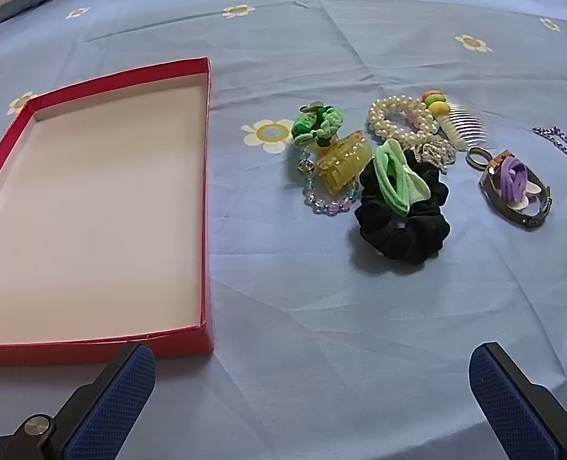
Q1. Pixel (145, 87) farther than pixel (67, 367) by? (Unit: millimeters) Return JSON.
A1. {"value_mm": 171}

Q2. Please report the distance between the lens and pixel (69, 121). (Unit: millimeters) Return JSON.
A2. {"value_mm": 331}

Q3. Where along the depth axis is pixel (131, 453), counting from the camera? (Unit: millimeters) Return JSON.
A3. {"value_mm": 149}

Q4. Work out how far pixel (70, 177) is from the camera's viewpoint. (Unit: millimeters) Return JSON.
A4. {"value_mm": 277}

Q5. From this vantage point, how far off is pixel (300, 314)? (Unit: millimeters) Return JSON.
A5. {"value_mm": 196}

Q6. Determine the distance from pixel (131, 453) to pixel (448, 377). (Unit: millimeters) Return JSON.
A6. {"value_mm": 162}

